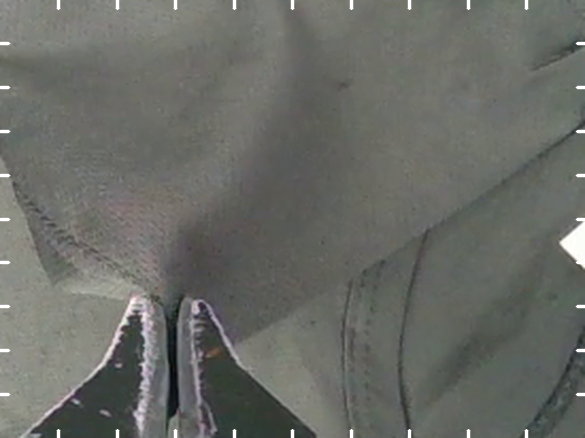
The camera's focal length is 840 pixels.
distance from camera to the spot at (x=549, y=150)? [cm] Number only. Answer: 21.0
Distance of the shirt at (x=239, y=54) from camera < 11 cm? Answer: no
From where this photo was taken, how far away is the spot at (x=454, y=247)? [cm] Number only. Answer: 21.4
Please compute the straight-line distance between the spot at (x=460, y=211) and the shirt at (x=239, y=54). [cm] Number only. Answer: 6.7
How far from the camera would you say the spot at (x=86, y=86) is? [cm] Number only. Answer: 20.0
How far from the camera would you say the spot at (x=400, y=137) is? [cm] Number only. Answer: 20.9
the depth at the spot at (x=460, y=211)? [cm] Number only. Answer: 21.3
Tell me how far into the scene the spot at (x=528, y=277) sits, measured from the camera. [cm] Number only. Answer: 21.4
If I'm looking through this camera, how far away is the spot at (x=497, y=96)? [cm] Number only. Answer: 20.8
